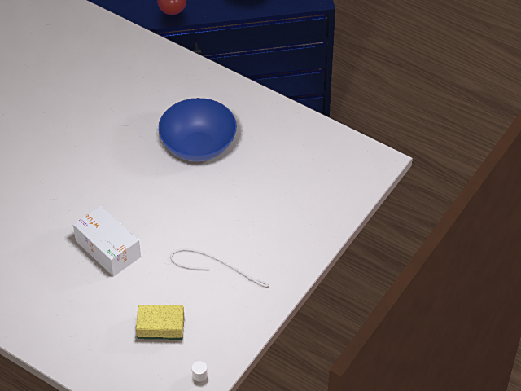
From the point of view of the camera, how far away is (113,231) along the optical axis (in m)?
2.811

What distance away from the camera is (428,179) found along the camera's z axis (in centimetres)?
405.8

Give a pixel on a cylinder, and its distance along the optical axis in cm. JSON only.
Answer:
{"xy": [199, 371], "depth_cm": 263.7}

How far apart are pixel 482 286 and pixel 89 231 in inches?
31.79

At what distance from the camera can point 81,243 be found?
2.849 metres

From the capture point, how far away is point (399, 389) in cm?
234.6

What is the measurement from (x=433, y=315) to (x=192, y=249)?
690 mm

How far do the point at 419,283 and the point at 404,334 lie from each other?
0.112 m

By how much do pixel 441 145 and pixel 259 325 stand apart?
1.563m

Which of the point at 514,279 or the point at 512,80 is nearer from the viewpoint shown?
the point at 514,279

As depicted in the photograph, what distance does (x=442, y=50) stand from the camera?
4.395 metres

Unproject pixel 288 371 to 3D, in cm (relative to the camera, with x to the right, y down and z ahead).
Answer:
(7.4, 46.7, 364.4)

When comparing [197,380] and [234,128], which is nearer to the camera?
[197,380]

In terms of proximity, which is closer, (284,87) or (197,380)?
(197,380)

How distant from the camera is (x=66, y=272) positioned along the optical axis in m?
2.818

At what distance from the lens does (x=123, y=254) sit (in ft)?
9.143

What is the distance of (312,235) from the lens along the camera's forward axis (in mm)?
2876

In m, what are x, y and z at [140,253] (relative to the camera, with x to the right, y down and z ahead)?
(-0.247, 0.120, 2.833)
